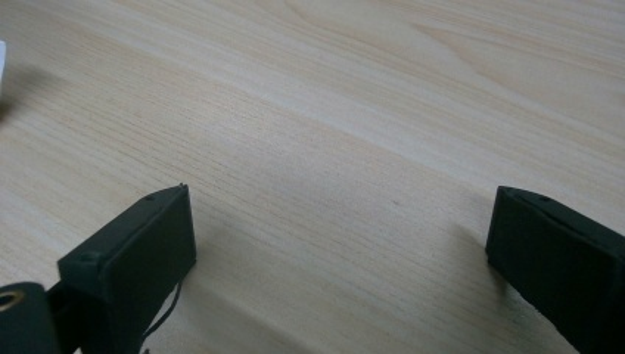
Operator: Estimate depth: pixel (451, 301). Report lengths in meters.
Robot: 0.09 meters
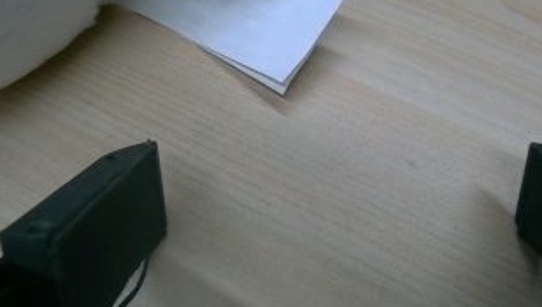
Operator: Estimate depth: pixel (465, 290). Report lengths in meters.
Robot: 0.09 meters
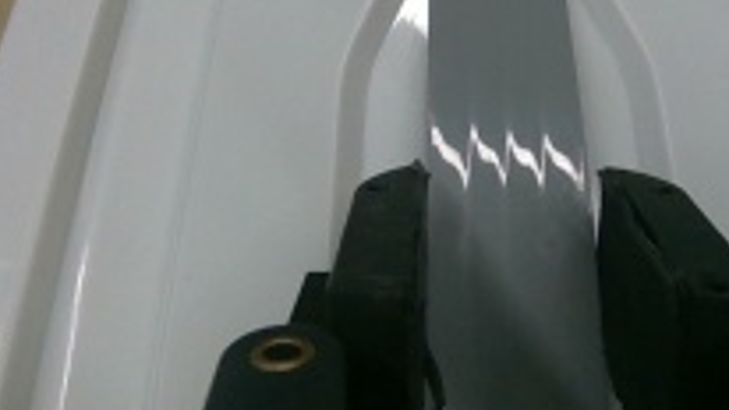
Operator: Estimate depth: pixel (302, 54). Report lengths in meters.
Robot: 0.19 meters
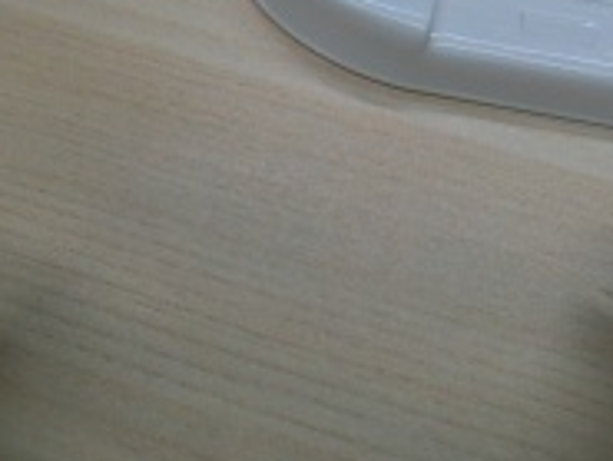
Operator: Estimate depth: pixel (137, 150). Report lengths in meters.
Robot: 0.11 meters
